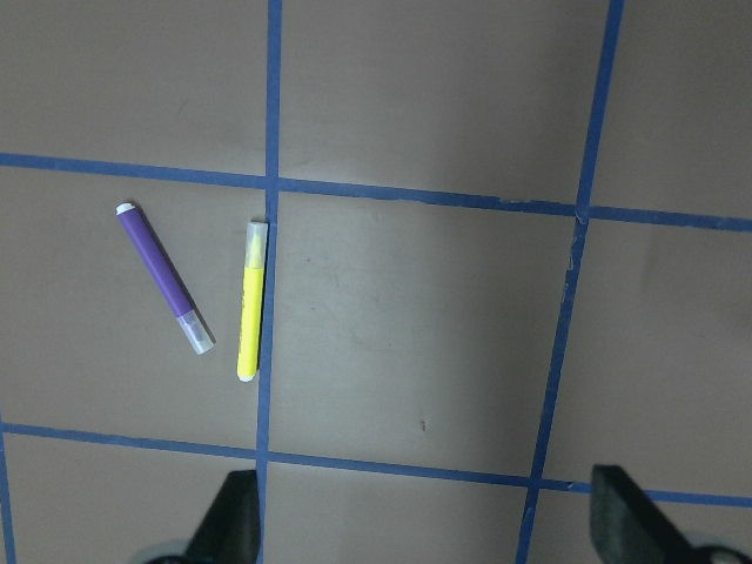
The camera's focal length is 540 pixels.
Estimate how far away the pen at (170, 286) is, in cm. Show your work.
Actual size ≈ 13.4 cm
Opposite edges: (123, 204), (207, 350)
Size in pixels = √((207 − 123)² + (350 − 204)²) = 168 px
Distance from the camera = focal length × actual size ÷ size in pixels = 540 × 13.4 ÷ 168 = 43.1 cm
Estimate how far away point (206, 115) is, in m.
0.414
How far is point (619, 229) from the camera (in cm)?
42.0
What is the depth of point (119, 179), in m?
0.429
